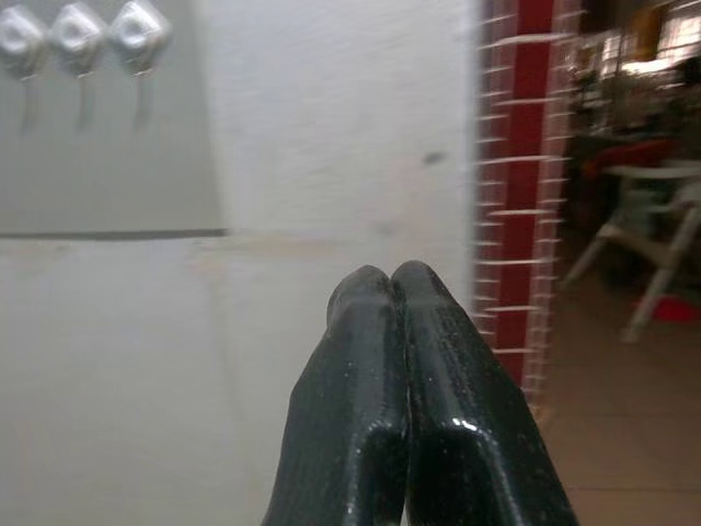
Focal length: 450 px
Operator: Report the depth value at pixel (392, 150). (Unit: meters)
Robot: 0.448 m
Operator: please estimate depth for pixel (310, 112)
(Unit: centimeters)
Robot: 44.6 cm
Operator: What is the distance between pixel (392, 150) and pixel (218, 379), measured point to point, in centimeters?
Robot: 34.7 cm
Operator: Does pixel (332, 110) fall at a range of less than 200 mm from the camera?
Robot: No
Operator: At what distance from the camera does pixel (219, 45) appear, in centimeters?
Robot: 43.3 cm
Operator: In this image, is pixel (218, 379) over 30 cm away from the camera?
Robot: Yes
